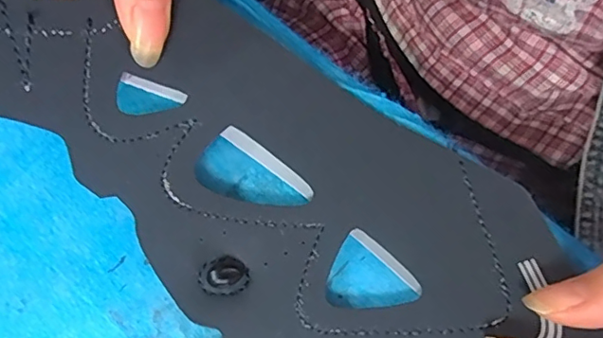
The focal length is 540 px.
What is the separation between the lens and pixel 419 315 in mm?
171

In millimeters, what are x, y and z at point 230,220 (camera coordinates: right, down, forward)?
(-24, 17, 176)

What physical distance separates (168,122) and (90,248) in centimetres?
4.9

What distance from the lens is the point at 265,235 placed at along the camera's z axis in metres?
0.177

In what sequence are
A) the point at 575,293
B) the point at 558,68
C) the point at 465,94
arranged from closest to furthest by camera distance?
the point at 575,293, the point at 558,68, the point at 465,94

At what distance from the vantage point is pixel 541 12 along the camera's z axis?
25.9 centimetres

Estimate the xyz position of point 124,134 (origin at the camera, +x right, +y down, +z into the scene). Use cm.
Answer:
(-5.8, -1.1, 17.2)

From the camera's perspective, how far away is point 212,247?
17.3 cm

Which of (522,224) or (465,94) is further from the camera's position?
(465,94)

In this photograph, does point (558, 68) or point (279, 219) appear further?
point (558, 68)

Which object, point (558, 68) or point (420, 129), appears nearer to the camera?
point (420, 129)

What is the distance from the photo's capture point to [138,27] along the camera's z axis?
171mm

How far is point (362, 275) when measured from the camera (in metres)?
0.181

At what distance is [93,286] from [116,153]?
44mm

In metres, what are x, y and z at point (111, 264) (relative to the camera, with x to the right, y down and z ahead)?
(-0.063, 0.032, 0.173)

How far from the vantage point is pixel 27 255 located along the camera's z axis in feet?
0.553

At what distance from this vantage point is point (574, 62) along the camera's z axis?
30.4cm

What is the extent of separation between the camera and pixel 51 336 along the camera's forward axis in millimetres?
162

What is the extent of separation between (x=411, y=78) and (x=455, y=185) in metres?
0.197

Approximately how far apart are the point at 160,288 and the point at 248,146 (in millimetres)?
57

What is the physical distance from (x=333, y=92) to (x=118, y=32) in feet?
0.252

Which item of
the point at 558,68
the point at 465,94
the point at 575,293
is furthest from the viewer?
the point at 465,94

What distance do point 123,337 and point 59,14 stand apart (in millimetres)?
103
